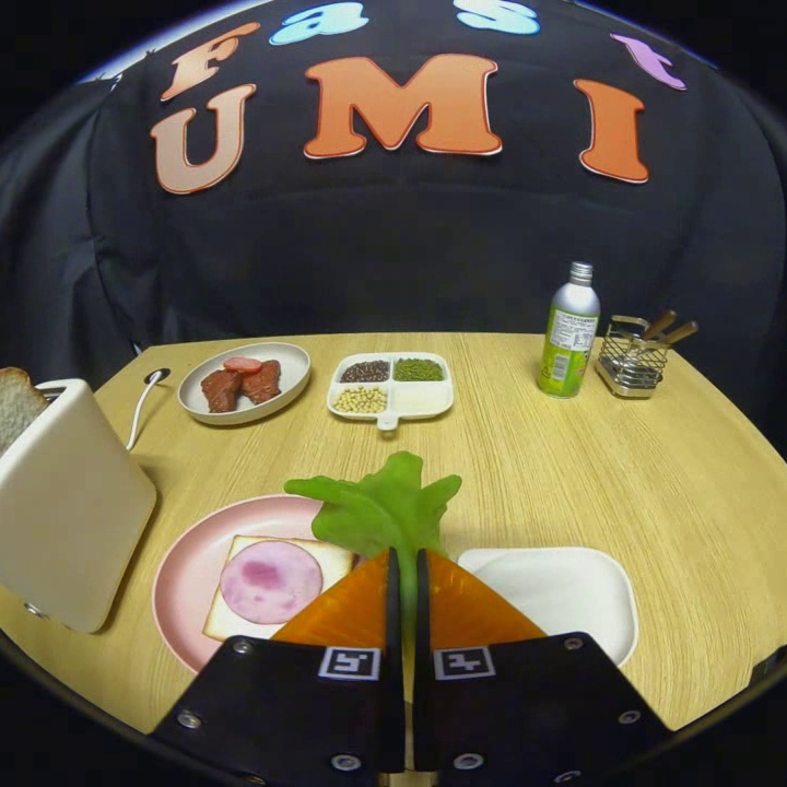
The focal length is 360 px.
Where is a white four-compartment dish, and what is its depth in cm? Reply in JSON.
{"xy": [423, 401], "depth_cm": 44.9}
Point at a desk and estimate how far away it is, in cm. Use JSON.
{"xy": [683, 493], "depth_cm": 29.9}
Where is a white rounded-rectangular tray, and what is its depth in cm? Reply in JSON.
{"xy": [575, 591], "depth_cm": 22.0}
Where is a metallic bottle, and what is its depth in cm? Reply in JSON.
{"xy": [571, 333], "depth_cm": 41.1}
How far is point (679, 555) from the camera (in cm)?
23.3
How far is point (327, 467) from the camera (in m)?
0.365
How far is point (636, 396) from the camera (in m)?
0.463
